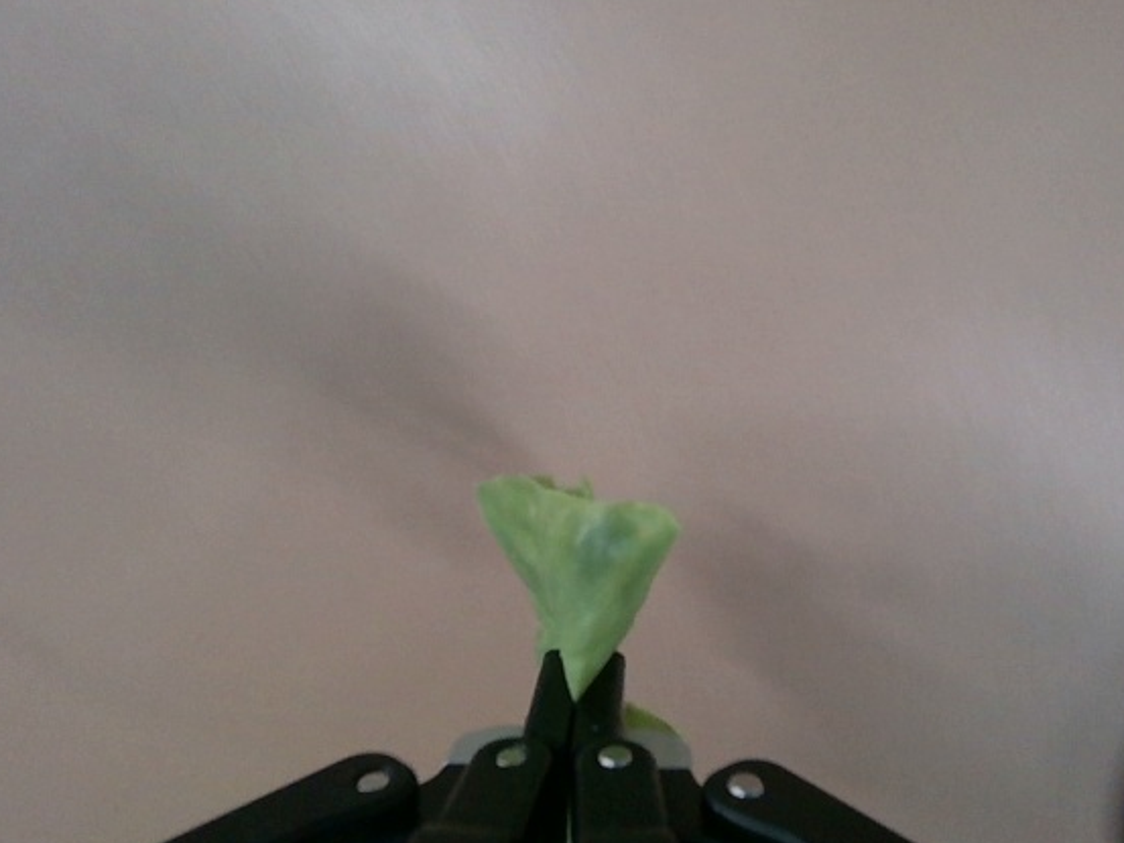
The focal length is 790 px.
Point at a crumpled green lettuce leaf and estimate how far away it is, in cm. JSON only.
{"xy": [580, 563], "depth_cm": 14.7}
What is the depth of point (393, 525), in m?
0.337
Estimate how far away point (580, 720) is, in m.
0.133
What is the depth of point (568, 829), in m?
0.130
